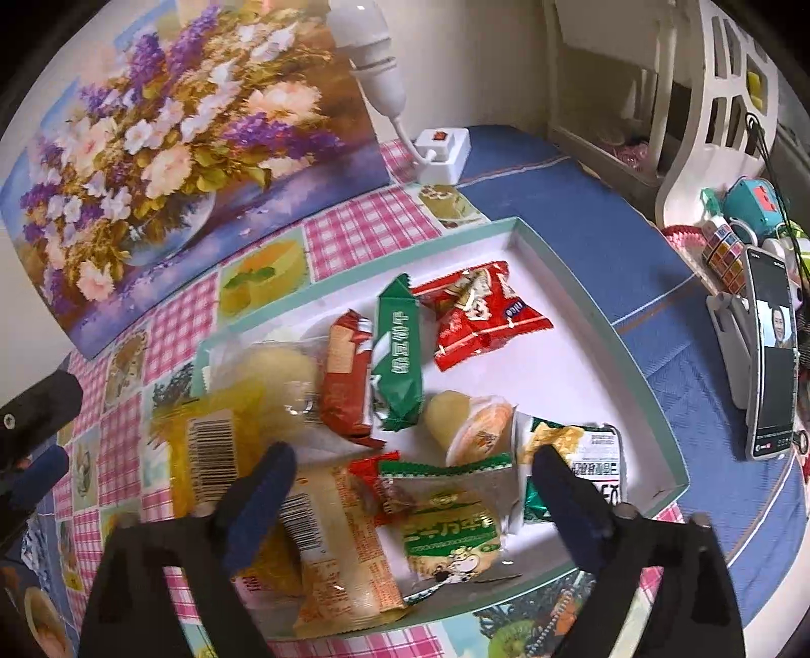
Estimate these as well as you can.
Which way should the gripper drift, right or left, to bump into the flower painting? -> left
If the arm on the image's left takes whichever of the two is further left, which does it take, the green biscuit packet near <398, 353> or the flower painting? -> the flower painting
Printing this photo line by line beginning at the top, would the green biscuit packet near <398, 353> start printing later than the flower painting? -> yes
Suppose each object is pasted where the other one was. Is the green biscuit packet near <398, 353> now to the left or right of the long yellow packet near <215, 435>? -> left
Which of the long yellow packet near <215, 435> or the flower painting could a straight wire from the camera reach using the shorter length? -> the long yellow packet
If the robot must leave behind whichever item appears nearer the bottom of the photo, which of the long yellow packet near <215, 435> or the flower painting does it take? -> the flower painting
